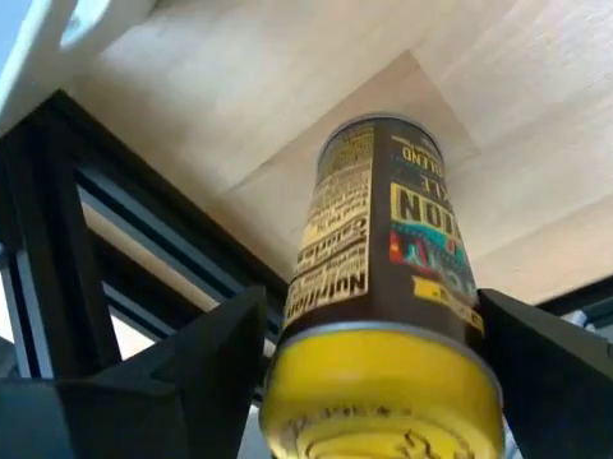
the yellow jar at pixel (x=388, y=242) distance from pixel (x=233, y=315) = 0.038 m
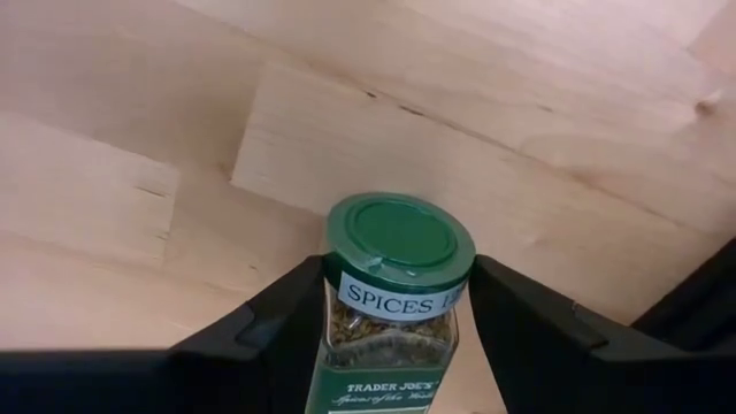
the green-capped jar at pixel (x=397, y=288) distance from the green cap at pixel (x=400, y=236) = 0.019 m
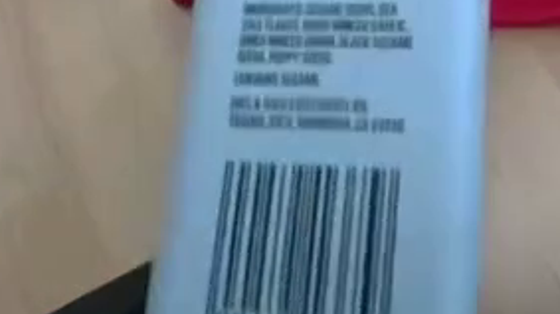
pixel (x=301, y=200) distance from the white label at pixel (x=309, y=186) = 0.002 m
